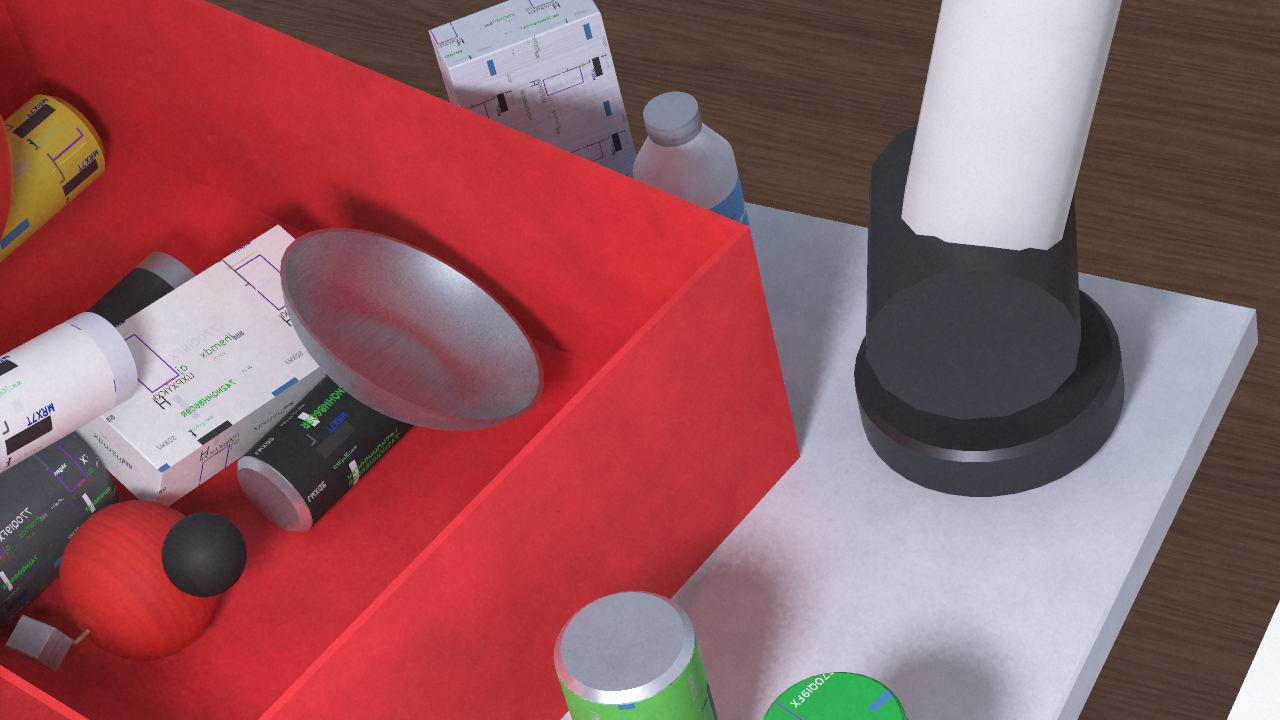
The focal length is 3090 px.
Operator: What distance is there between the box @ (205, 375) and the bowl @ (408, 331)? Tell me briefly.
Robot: About 0.4 feet, straight-line.
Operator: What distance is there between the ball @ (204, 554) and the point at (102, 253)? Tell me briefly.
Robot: About 1.2 feet, straight-line.
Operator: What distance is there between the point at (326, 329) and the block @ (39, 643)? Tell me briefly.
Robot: About 0.7 feet, straight-line.
